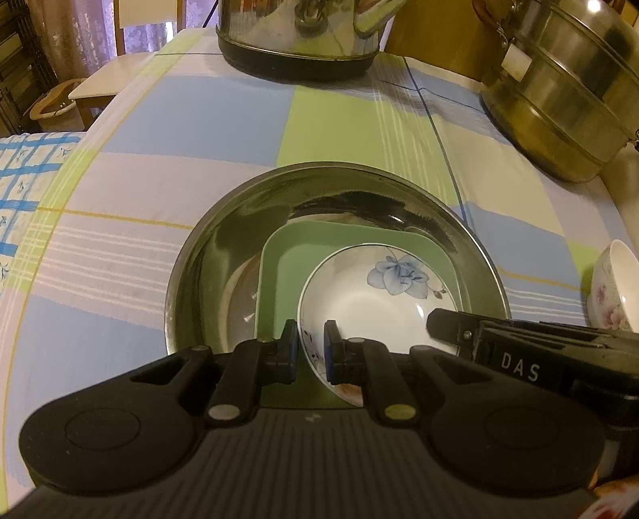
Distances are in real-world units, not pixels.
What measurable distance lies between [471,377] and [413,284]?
0.119 meters

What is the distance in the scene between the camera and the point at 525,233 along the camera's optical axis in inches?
10.37

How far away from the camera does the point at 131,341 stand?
154mm

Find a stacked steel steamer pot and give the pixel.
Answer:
(562, 87)

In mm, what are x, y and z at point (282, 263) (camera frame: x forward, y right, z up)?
(196, -24, -3)

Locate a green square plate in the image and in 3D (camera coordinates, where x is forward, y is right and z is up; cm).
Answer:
(288, 288), at (18.9, -1.9, -1.8)

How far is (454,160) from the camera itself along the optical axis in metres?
0.297

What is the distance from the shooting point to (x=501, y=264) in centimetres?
23.7

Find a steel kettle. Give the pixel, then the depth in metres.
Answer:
[296,34], 0.263 metres

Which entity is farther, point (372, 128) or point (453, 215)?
point (372, 128)

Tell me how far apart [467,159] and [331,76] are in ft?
0.622

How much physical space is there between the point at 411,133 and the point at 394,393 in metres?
0.307

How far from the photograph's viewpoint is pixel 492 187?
0.288 metres

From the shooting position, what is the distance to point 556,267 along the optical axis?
25.0cm

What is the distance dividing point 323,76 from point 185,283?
296mm

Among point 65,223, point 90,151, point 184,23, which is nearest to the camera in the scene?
point 65,223

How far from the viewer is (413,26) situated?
0.382 m

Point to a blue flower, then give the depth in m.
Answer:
(399, 276), 0.192 m

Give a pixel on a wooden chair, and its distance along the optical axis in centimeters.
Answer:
(103, 82), 82.3 centimeters

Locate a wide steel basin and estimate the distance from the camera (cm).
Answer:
(224, 256), 16.9 cm

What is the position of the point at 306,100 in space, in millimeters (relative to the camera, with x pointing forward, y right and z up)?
(301, -14, 177)

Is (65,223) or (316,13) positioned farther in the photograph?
(316,13)

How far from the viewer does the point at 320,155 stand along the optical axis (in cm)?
26.0
